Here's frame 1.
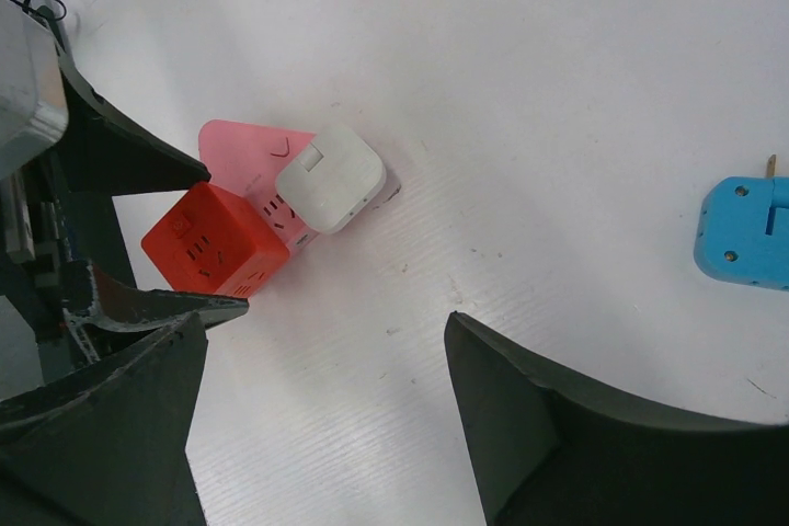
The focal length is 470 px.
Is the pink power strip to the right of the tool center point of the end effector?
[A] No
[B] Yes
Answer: [A]
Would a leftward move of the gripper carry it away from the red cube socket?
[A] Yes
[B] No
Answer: [B]
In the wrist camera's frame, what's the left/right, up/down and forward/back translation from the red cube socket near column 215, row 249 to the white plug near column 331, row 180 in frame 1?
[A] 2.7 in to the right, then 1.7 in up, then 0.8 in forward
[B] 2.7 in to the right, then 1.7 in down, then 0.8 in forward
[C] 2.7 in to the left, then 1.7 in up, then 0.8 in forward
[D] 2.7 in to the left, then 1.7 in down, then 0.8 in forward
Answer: [A]
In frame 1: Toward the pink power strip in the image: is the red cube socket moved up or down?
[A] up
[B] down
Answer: [A]
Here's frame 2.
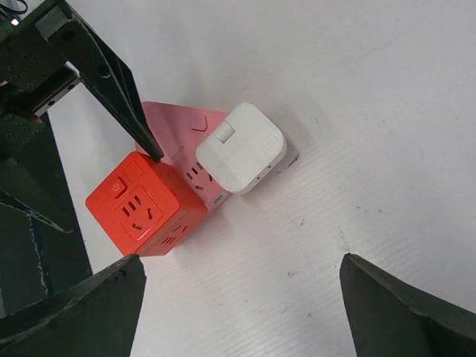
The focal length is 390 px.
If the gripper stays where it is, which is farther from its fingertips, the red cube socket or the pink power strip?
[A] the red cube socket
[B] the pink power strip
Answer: [B]
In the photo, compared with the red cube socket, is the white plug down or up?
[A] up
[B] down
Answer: [A]
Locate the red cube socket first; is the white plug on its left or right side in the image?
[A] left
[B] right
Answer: [B]
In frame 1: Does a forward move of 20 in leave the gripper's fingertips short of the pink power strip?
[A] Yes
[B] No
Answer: [B]
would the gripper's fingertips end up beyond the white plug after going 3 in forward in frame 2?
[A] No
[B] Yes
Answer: [A]
